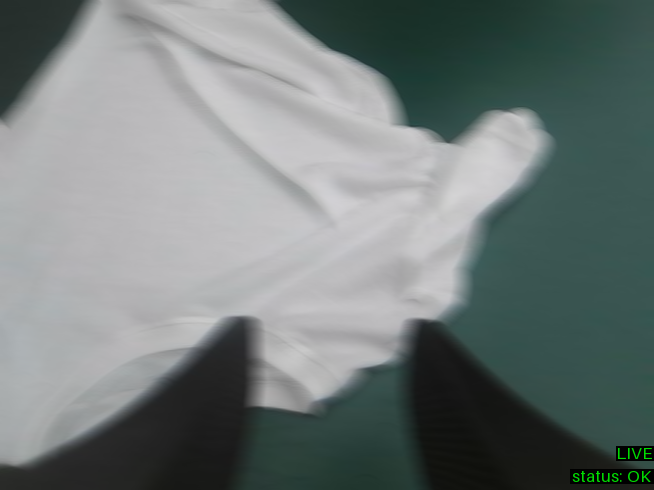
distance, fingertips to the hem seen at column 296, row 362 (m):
0.24
